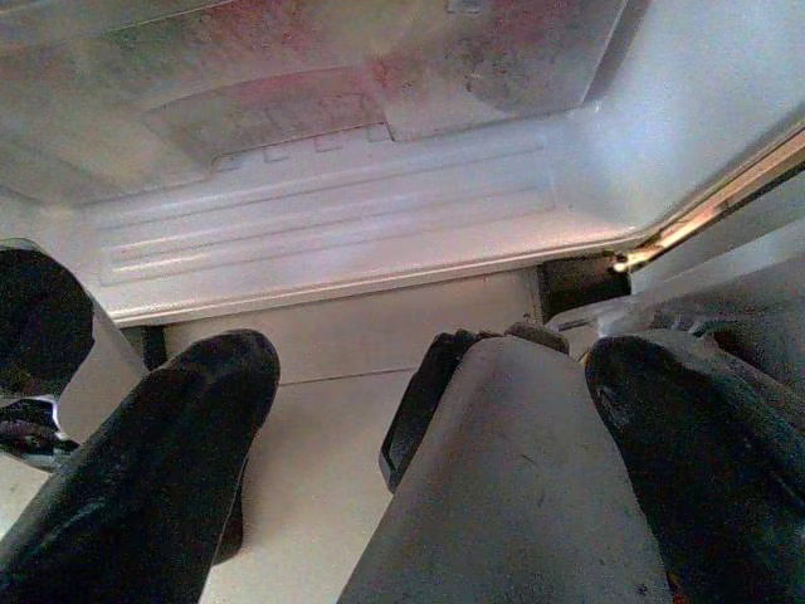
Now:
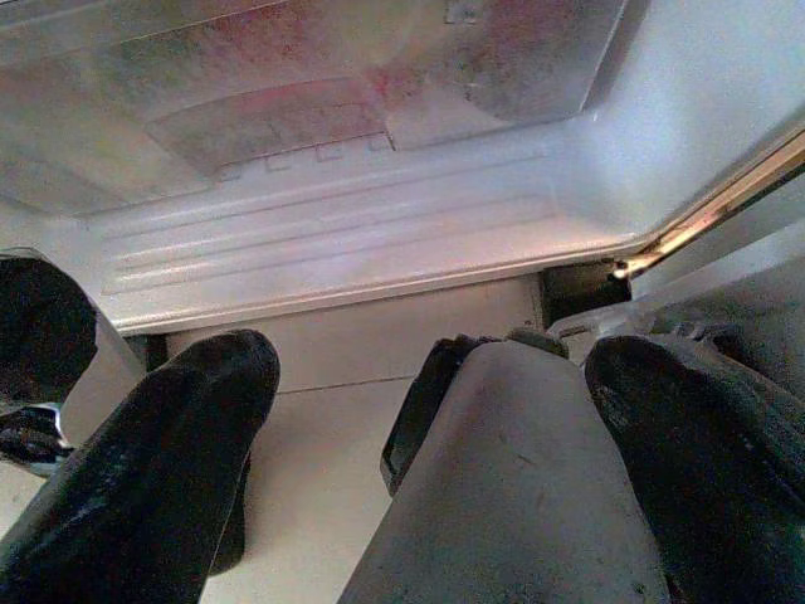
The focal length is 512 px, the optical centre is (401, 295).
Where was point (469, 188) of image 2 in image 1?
[469, 180]
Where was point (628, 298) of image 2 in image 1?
[628, 292]
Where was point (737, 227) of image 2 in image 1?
[738, 223]
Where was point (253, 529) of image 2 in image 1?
[252, 521]
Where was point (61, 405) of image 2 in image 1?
[58, 398]
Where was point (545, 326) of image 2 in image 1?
[544, 319]
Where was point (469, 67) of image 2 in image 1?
[471, 57]
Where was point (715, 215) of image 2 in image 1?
[716, 210]
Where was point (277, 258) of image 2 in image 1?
[275, 250]
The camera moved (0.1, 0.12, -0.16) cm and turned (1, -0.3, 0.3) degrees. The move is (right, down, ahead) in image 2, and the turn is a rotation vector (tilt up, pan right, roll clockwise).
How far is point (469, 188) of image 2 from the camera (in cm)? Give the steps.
Same point in image 1: (469, 180)
Lens distortion: small
Without the rotation = (469, 180) rotated by (-1, 0.3, -0.3) degrees = (471, 189)
Shift in x = 471 - 469 = 2 px, too small to triangulate
Depth by eye ≈ 42.4 cm
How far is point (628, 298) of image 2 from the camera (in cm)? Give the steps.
Same point in image 1: (628, 292)
Lens distortion: small
Without the rotation = (628, 292) rotated by (-1, 0.3, -0.3) degrees = (631, 300)
Shift in x = 631 - 628 = 3 px, too small to triangulate
Depth by eye ≈ 43.6 cm
